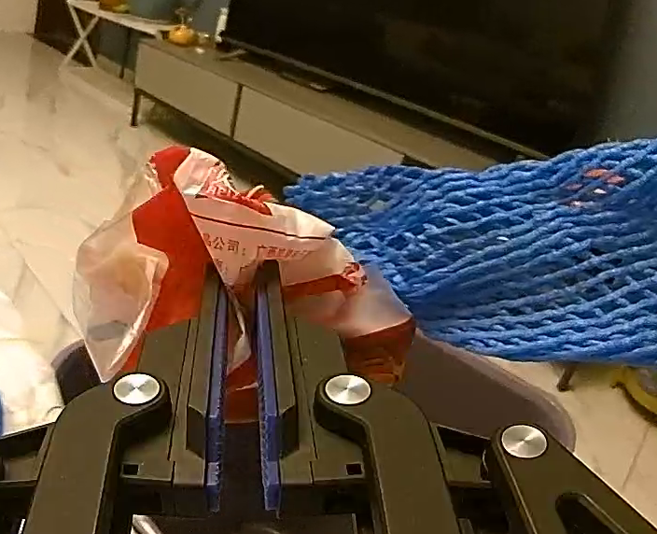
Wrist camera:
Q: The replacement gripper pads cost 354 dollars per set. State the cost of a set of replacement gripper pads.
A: 354 dollars
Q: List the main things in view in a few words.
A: Red and white plastic packaging, blue foam netting, gripper, television, low cabinet
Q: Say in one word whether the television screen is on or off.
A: Off
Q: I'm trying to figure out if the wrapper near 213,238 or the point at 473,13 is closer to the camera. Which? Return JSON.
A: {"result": "wrapper near 213,238"}
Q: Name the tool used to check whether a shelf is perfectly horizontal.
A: A spirit level
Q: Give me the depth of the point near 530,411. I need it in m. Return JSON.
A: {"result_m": 0.35}
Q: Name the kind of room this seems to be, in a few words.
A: A living room
